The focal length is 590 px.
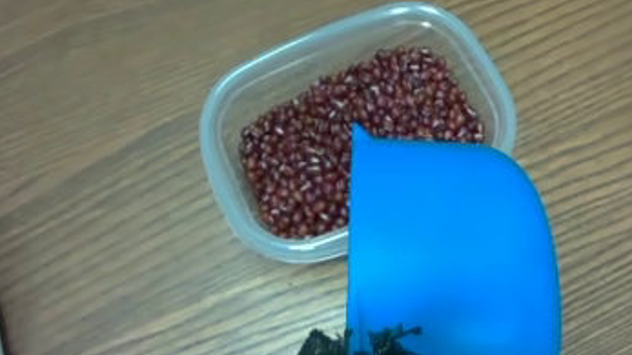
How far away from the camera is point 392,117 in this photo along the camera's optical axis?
13.07 inches

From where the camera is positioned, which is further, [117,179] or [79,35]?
[79,35]

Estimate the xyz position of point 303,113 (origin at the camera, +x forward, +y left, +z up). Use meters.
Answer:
(0.344, 0.006, 0.037)

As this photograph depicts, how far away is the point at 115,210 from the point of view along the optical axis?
0.381 metres

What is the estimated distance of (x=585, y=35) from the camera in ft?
1.280

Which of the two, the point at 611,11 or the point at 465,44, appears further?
the point at 611,11

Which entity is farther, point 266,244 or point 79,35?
point 79,35

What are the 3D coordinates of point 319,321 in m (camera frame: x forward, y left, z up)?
(0.346, -0.003, -0.083)

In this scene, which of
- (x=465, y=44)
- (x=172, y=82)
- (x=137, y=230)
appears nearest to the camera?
(x=465, y=44)

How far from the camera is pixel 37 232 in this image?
0.381 metres

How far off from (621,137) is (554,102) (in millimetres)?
48

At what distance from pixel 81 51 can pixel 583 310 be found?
36.9 centimetres

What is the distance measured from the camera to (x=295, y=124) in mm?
343

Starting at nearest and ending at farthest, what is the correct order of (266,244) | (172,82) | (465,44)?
(266,244) → (465,44) → (172,82)

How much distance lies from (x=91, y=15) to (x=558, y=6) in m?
0.332

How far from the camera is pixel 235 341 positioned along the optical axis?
348 millimetres

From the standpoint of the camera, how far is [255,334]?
34.8 cm

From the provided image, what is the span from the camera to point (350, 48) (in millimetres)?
340

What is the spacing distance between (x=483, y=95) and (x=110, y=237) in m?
0.239

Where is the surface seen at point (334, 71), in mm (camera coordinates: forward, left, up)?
(349, -12, 63)

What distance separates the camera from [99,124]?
402 mm

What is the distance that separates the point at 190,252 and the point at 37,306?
93 millimetres

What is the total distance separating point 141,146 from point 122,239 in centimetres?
6.1
